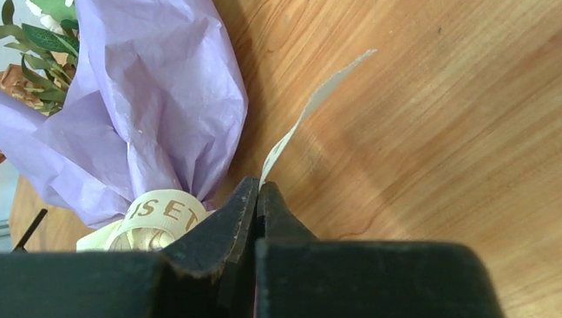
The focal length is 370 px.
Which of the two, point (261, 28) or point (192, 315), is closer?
point (192, 315)

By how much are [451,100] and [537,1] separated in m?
0.043

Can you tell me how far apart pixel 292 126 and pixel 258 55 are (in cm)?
5.1

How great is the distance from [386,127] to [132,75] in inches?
5.07

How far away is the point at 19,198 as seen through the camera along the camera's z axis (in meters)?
0.701

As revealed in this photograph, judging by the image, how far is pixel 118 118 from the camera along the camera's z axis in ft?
0.598

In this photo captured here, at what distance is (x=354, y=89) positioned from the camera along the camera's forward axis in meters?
0.177

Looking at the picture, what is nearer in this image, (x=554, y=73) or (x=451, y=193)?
(x=554, y=73)

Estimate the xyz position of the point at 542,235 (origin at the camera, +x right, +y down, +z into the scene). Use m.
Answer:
(0.090, 0.026, 0.130)

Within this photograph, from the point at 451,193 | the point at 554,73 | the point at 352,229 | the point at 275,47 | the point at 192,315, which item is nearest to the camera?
the point at 192,315

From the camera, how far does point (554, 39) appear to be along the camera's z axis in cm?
12.2

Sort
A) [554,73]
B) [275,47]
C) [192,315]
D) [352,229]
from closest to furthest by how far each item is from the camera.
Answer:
[192,315], [554,73], [352,229], [275,47]

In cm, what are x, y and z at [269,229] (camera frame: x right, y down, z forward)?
(-0.3, 1.7, 9.2)

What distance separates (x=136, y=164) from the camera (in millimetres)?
181

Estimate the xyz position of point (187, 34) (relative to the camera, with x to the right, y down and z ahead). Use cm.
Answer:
(-5.0, -6.7, 19.5)

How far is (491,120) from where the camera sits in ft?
0.451

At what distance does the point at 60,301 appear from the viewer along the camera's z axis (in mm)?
32

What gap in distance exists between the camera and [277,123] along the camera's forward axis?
0.214 meters

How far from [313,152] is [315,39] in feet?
0.193

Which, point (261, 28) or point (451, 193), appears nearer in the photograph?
point (451, 193)

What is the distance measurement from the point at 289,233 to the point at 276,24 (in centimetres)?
15.3

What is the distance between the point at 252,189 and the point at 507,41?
105mm

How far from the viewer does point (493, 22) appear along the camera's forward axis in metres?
0.134
